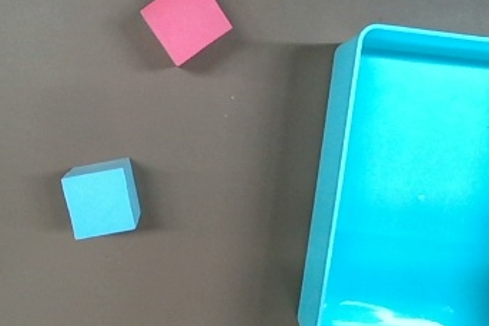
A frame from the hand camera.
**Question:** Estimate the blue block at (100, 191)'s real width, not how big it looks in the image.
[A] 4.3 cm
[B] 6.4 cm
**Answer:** [B] 6.4 cm

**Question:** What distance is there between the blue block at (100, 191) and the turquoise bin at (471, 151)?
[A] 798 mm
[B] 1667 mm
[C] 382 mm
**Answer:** [C] 382 mm

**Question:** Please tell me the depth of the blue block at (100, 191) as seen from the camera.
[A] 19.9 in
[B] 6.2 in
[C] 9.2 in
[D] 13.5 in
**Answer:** [A] 19.9 in

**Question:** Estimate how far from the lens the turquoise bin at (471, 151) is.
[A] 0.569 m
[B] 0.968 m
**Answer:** [A] 0.569 m

